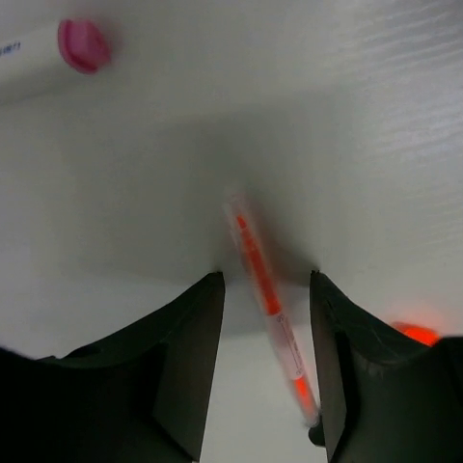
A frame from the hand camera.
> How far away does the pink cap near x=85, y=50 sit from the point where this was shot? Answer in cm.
Around 9.2 centimeters.
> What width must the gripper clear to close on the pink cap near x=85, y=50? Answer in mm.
About 11 millimeters.
